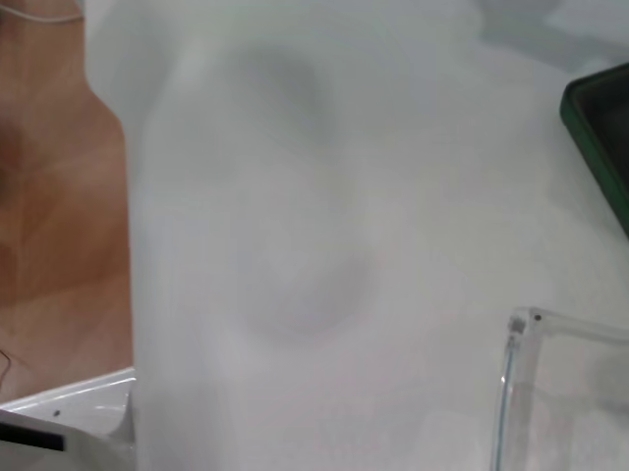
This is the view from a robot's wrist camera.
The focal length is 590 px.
Q: Which has more distance from the camera: the case at (600, 136) or the surface at (63, 217)?
A: The surface at (63, 217).
Q: What is the true 3D distance from the surface at (246, 455) to the case at (600, 136)?
A: 215 mm.
Q: Estimate the camera's range to the surface at (246, 455).
A: 261 mm.
Q: Need depth of the surface at (452, 80) from the camera.
A: 324 mm.
Q: Range to the surface at (31, 313)?
A: 1138 mm.
Q: The surface at (143, 274) is how far from the camera?
A: 306 mm.
Q: the depth at the surface at (286, 301)?
A: 288 mm.
Q: Report the depth value at the surface at (568, 424).
A: 245 mm.
